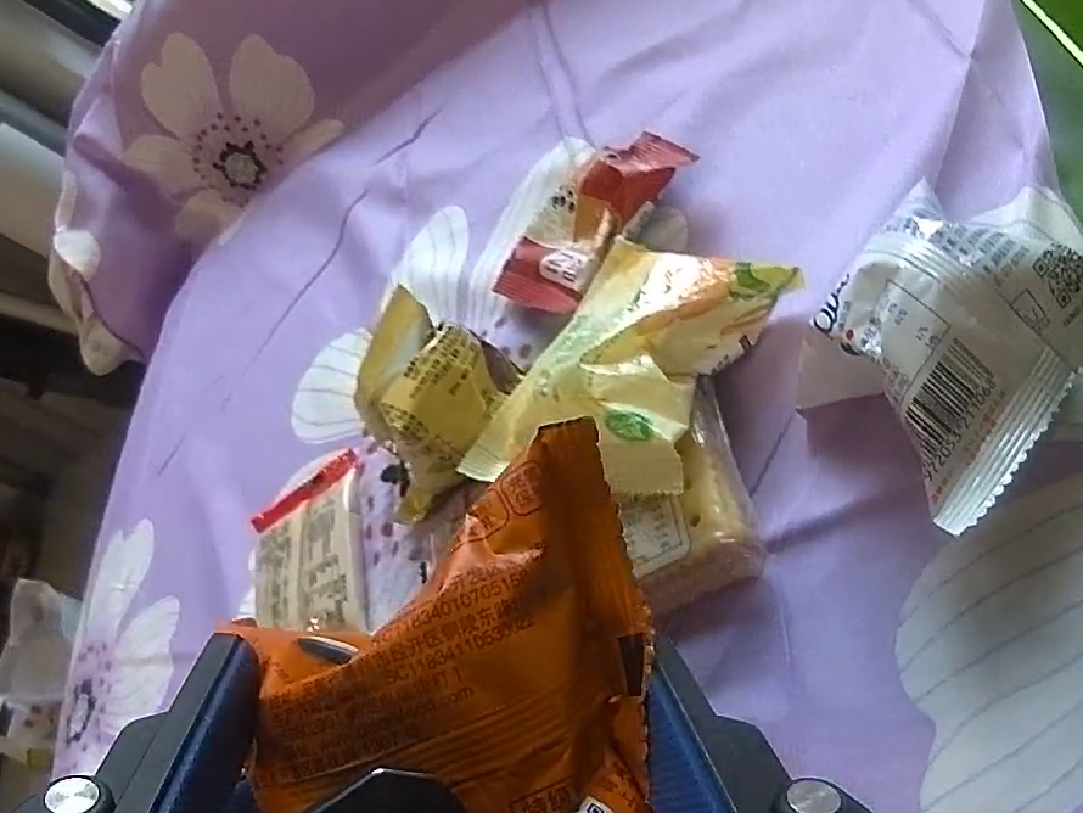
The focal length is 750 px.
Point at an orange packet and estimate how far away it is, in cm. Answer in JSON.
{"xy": [504, 682], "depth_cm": 10.2}
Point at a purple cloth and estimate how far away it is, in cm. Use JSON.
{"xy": [814, 23], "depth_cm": 23.0}
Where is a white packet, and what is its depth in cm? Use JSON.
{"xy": [977, 320], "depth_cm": 12.1}
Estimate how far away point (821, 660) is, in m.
0.157
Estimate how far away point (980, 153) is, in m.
0.164
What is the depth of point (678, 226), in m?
0.246
